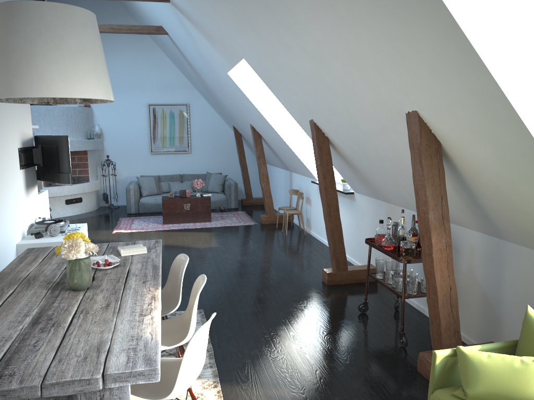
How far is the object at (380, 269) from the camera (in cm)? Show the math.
Endpoints: (380, 257), (380, 279)
True size ≈ 19.7 cm
Apparent size = 279 − 257 = 22 px
Focal length ≈ 460 px
Depth = focal length × true size ÷ apparent size = 460 × 19.7 ÷ 22 = 411.9 cm
